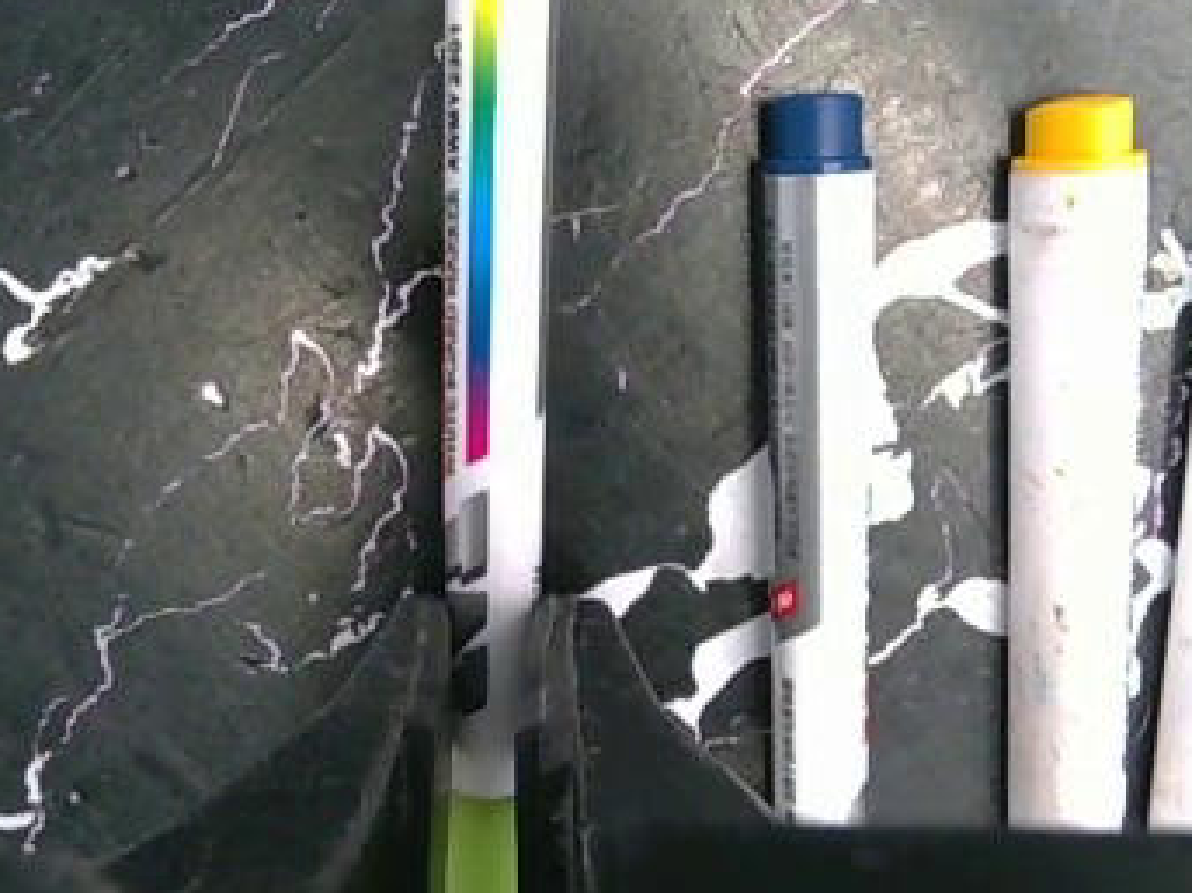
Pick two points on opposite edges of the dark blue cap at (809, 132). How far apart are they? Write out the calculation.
True span ≈ 1.1 cm
Edges: (757, 137), (861, 129)
Apparent span = √((861 - 757)² + (137 - 129)²) = 104 px
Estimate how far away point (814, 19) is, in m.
0.137
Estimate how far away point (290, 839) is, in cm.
8.1
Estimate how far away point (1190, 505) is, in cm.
14.4
